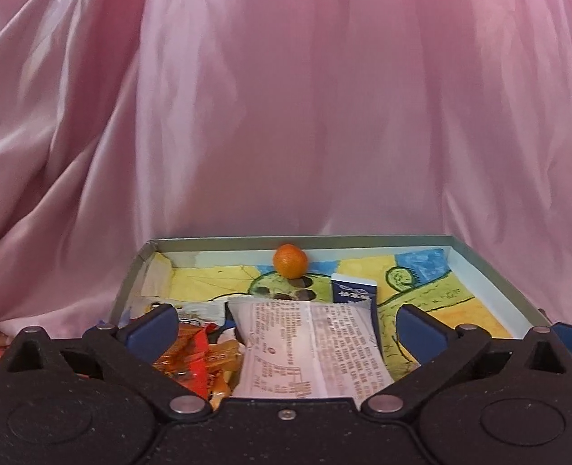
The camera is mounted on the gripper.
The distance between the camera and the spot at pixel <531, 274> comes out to 37.7 cm.
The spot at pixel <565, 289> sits 34.8 cm from the camera.
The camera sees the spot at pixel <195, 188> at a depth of 31.1 cm.
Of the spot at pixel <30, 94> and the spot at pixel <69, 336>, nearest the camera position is the spot at pixel <69, 336>.
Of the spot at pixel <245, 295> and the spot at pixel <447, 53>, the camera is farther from the spot at pixel <447, 53>.
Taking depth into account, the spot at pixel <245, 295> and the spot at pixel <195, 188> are 11.1 cm apart.
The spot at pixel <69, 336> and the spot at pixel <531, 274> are 53.5 cm apart.
